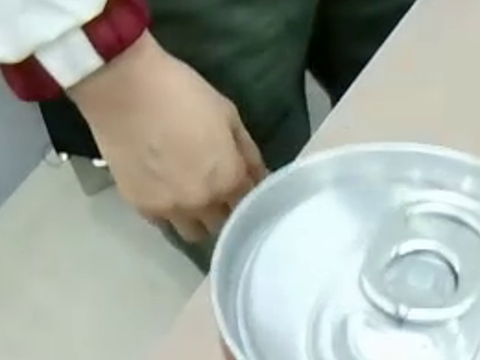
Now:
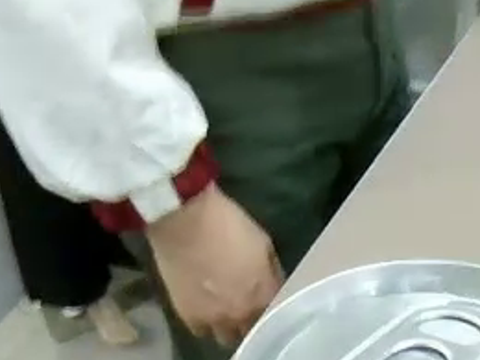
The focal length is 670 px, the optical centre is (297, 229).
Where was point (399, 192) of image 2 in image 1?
out of view
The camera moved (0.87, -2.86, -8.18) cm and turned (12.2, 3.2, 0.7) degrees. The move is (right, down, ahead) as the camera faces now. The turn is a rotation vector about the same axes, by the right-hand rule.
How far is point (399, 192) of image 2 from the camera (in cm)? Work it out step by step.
Same point in image 1: out of view, so can't triangulate
Depth by eye ≈ 42.8 cm
